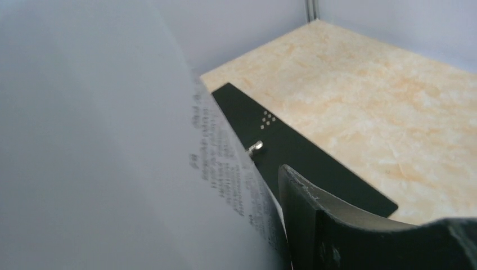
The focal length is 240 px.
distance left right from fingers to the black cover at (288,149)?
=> Right: 10 centimetres.
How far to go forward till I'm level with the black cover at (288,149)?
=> About 19 centimetres.
